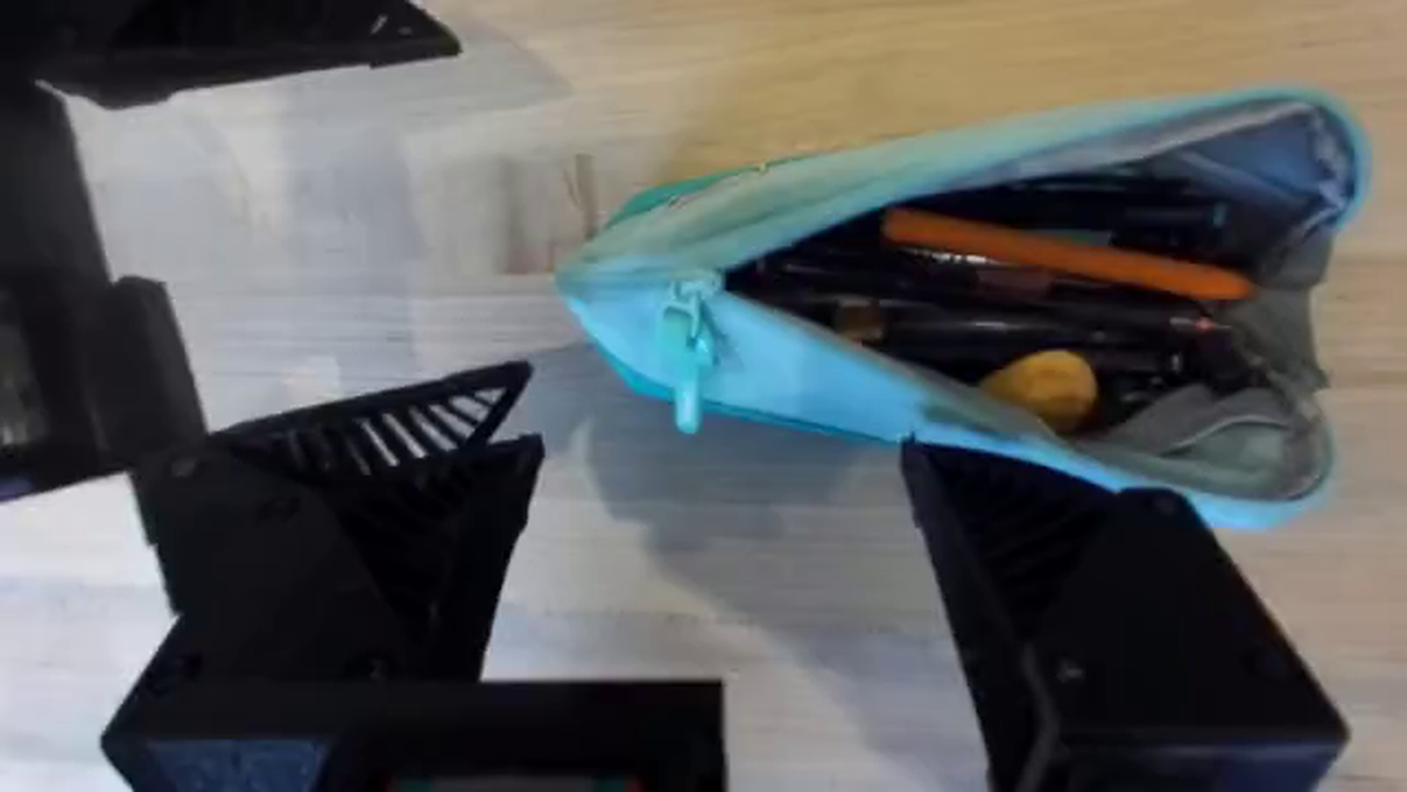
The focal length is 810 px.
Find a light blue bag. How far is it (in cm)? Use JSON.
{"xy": [706, 350], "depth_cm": 22.8}
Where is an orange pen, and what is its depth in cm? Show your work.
Pixel: (920, 229)
Edges: (885, 223), (1251, 290)
Apparent size = √((1251 - 885)² + (290 - 223)²) = 372 px
True size ≈ 11.2 cm
Distance from the camera = focal length × true size / apparent size = 810 × 11.2 / 372 = 24.4 cm
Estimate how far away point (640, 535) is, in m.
0.33
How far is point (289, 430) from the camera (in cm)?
21.4
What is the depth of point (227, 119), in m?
0.34
